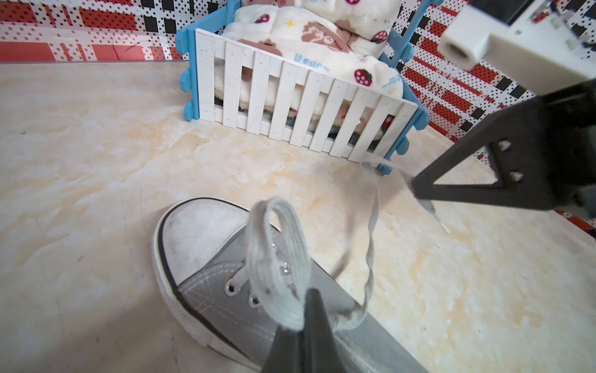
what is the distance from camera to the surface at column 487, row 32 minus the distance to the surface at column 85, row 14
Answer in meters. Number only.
-0.17
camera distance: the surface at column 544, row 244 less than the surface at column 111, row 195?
no
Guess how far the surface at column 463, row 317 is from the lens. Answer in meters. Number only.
0.21
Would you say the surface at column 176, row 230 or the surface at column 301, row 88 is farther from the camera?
surface at column 301, row 88
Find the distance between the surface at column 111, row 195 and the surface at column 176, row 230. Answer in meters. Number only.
0.09
